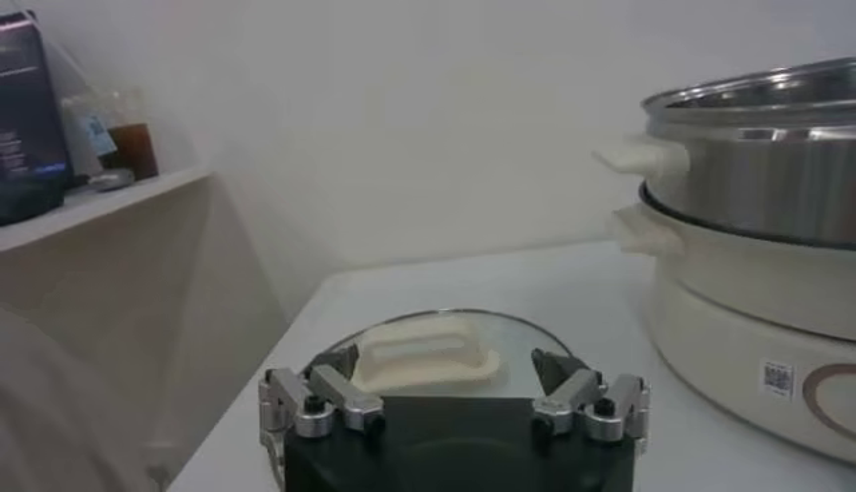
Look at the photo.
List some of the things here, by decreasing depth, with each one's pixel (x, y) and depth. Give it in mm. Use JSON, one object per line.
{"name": "black computer monitor", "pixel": [32, 138], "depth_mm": 662}
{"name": "glass pot lid", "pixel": [824, 91], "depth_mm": 387}
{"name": "glass pot lid", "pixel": [459, 352], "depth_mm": 384}
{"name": "white electric cooker", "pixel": [746, 211], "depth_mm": 254}
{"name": "stainless steel steamer pot", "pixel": [771, 155], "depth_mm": 234}

